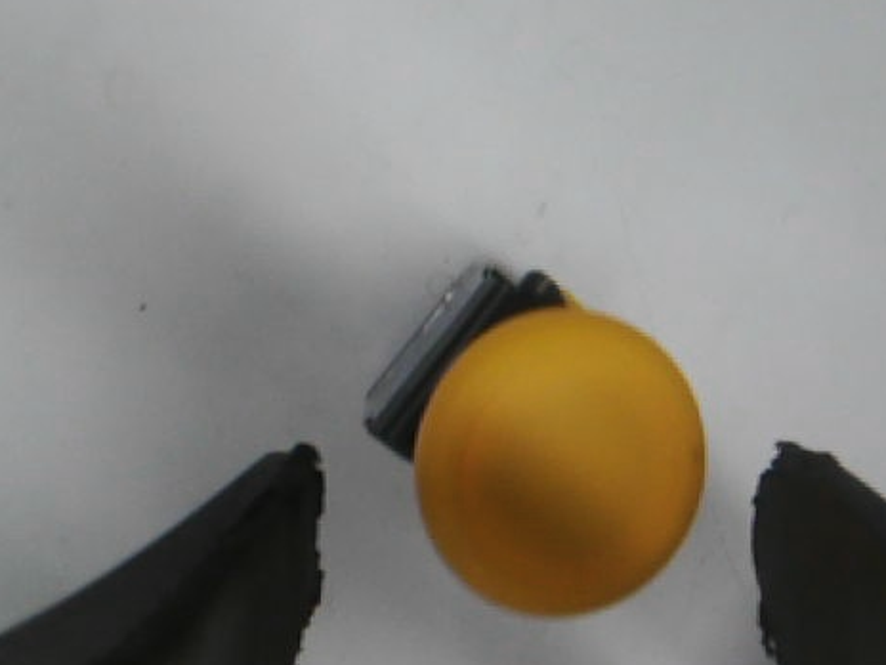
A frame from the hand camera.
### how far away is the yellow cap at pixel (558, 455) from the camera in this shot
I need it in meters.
0.119 m

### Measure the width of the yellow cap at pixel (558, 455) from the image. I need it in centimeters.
3.9 cm

